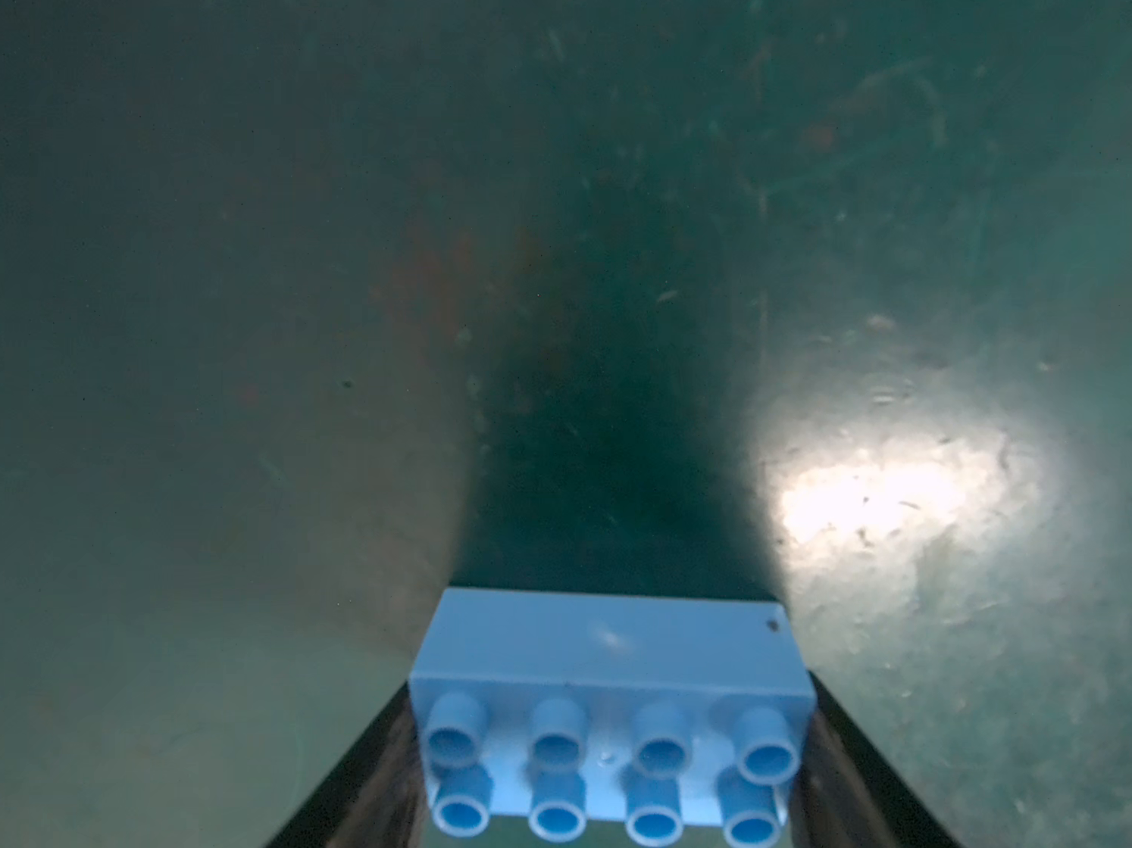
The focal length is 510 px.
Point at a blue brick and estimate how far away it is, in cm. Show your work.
Location: (598, 707)
Edge pixels: (414, 710), (806, 729)
Apparent size = sqrt((806 - 414)^2 + (729 - 710)^2) = 392 px
Actual size: about 6.1 cm
Distance = focal length * actual size / apparent size = 510 * 6.1 / 392 = 7.9 cm
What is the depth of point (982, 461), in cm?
8.0
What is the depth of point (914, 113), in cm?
6.3
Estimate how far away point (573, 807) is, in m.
0.080
